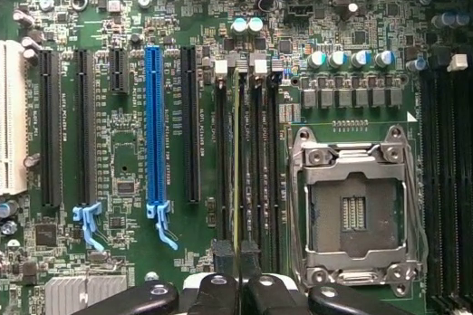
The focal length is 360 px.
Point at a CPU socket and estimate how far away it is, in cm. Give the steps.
Location: (354, 212)
Opposite edges: (353, 143), (355, 284)
Apparent span = sqrt((355 - 353)^2 + (284 - 143)^2) = 141 px
Real span: about 8.4 cm
Distance from the camera = focal length * real span / apparent span = 360 * 8.4 / 141 = 21.4 cm
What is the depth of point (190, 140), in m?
0.210
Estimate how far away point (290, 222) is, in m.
0.214
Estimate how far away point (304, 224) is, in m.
0.213
